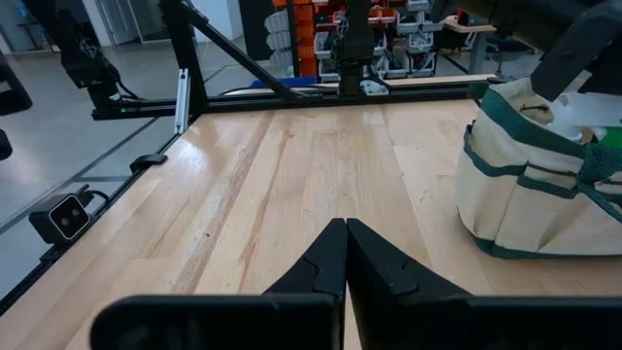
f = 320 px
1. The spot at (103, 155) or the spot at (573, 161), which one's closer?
The spot at (573, 161) is nearer the lens.
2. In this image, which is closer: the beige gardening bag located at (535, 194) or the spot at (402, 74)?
Should be the beige gardening bag located at (535, 194).
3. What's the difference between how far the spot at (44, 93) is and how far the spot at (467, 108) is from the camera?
Just about 3.70 meters.
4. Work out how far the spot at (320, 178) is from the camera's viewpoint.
The depth is 0.47 meters.
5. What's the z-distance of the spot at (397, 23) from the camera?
It's about 2.07 meters away.
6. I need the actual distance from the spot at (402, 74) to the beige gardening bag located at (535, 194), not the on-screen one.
Straight line: 2.15 meters.
